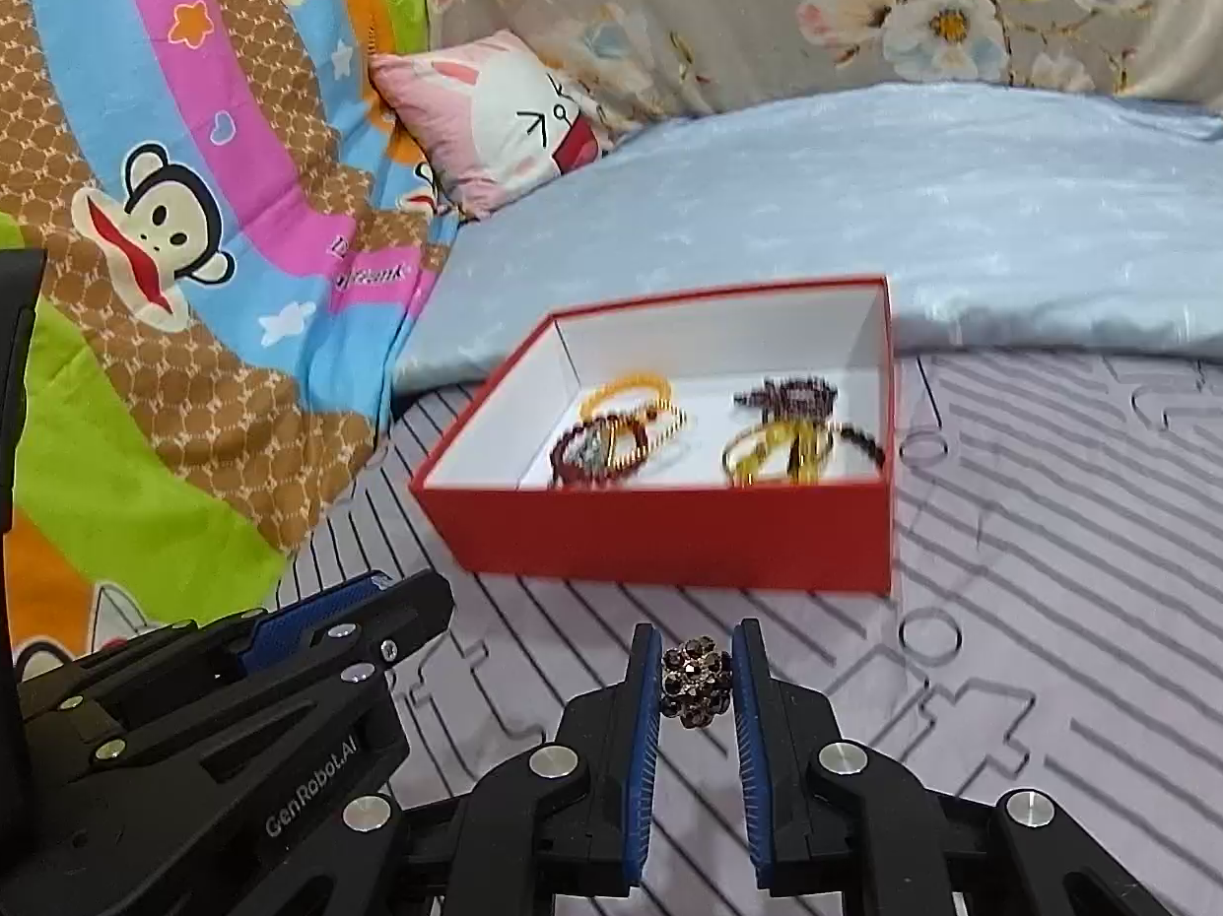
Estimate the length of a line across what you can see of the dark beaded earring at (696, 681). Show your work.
Real size ≈ 1.9 cm
Edges: (696, 637), (696, 729)
Size in the image = 729 - 637 = 92 px
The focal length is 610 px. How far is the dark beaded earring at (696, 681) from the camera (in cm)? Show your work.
Depth = focal length × real size / size in the image = 610 × 1.9 / 92 = 12.6 cm
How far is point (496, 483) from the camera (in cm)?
35.0
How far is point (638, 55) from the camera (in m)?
0.903
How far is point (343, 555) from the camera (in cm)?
35.7
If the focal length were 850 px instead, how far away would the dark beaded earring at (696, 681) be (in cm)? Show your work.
Depth = focal length × real size / size in the image = 850 × 1.9 / 92 = 17.6 cm
